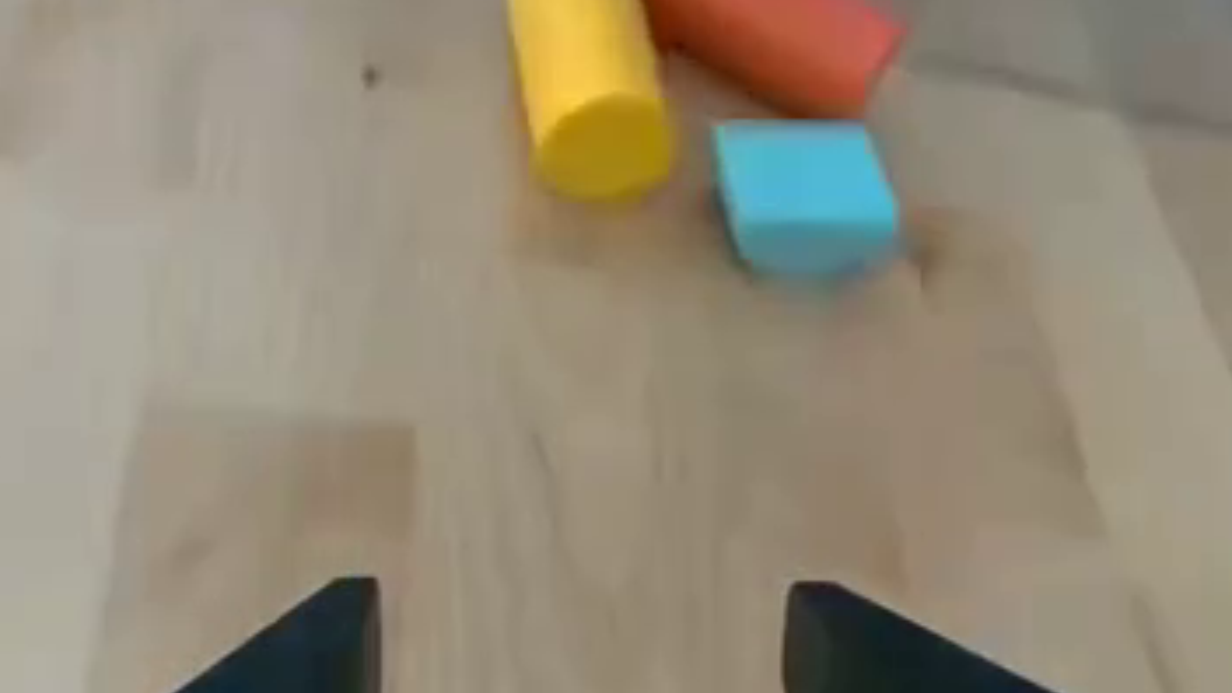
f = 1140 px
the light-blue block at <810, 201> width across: 3.7 cm.
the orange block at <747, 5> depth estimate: 25.7 cm.
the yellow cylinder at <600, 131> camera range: 22.8 cm.
